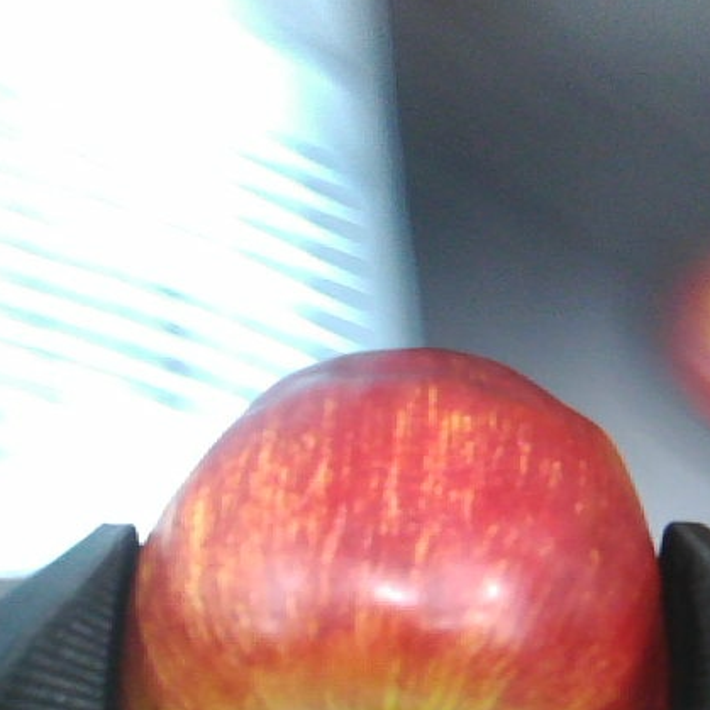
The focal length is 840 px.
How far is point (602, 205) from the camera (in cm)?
39.1
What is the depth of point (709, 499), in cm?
37.0
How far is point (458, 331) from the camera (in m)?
0.365
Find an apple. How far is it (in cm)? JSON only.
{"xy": [395, 604], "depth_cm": 9.6}
